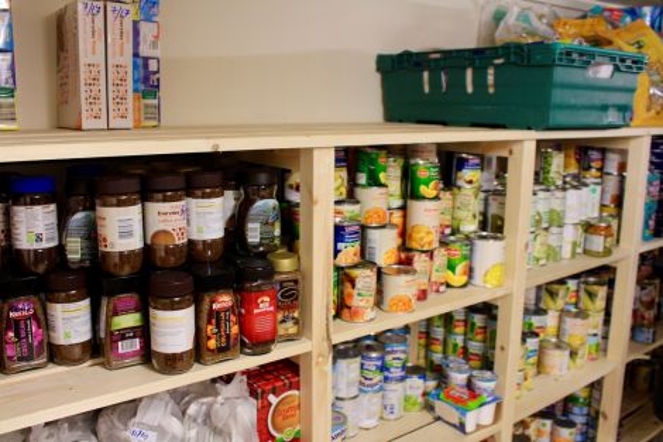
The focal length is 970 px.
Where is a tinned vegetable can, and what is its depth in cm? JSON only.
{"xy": [487, 260], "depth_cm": 202.0}
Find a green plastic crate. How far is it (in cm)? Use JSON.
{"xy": [512, 88], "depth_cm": 197.9}
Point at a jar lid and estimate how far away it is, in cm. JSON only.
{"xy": [212, 276], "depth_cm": 157.8}
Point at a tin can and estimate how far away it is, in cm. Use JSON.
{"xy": [359, 293], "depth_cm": 179.4}
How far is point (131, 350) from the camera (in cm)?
157.1
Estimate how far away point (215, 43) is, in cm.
190.7
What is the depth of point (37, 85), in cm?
172.4
